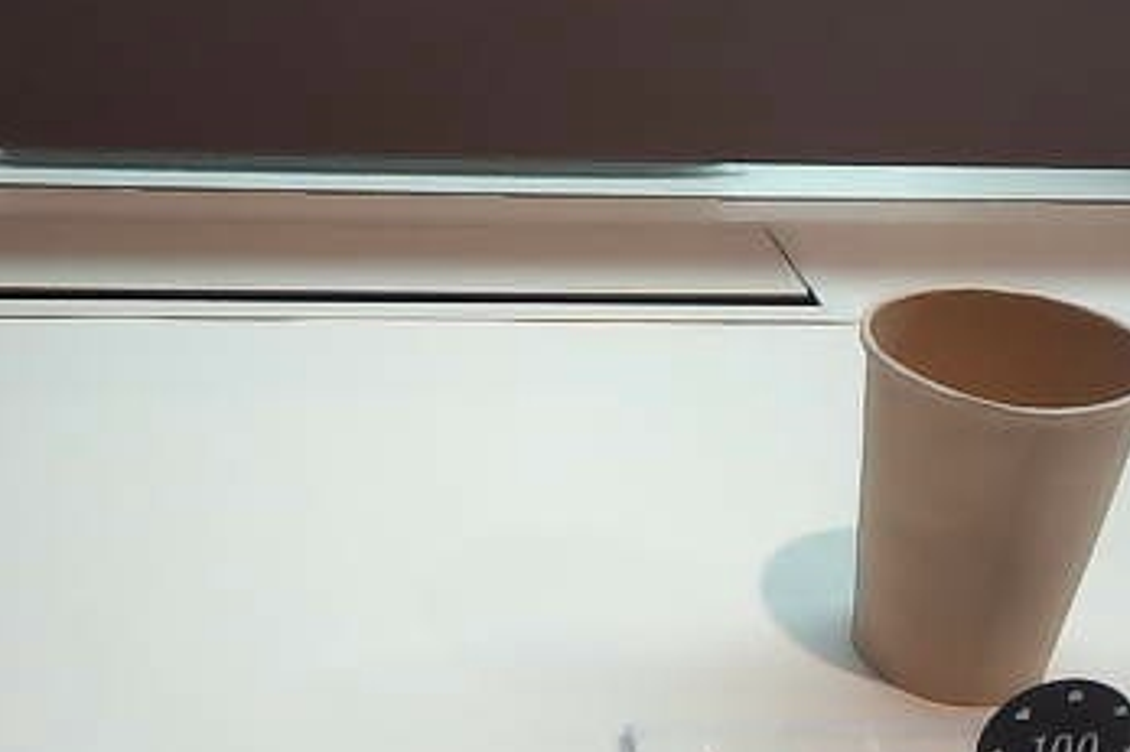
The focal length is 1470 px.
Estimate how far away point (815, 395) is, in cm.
54.8
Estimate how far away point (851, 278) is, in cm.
65.7
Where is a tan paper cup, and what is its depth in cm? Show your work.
Pixel: (1004, 411)
Edge pixels: (865, 492), (1109, 501)
Size in the image = sqrt((1109 - 865)**2 + (501 - 492)**2) = 244 px
Actual size ~ 5.8 cm
Distance = focal length * actual size / size in the image = 1470 * 5.8 / 244 = 34.9 cm
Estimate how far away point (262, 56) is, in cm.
66.9
